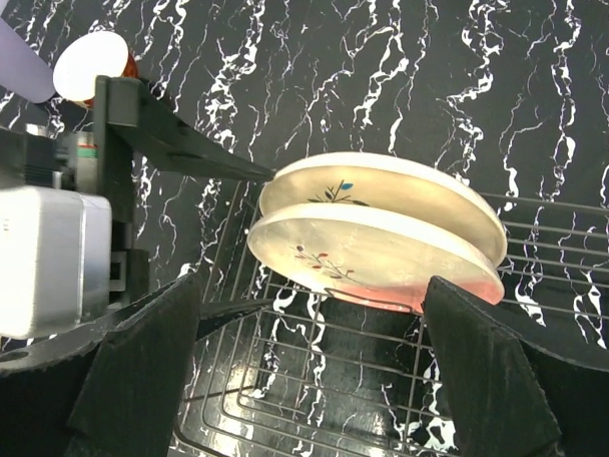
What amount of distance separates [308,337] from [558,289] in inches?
10.49

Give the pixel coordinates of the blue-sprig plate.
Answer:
[390,182]

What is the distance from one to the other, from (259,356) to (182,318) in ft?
1.081

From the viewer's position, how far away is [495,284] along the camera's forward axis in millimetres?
270

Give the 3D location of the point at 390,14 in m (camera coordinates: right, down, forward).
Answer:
(0.120, -0.299, 0.544)

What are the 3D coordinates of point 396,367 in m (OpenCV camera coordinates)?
(0.096, 0.145, 0.405)

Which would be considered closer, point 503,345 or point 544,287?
point 503,345

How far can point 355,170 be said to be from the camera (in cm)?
27.3

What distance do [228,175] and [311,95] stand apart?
320mm

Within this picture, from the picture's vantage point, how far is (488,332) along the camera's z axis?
9.1 cm

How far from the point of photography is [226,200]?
0.509 metres

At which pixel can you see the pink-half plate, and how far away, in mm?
(375, 256), 304 mm

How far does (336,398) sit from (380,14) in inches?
19.84

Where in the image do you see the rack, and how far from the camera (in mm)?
[320, 387], 412 mm

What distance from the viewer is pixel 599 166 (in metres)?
0.420

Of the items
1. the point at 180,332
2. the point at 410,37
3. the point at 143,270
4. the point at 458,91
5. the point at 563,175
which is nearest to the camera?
the point at 180,332

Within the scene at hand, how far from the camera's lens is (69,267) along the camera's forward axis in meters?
0.114

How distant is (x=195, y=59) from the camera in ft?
1.957

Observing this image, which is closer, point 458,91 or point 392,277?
point 392,277

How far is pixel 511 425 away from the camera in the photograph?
8.1cm
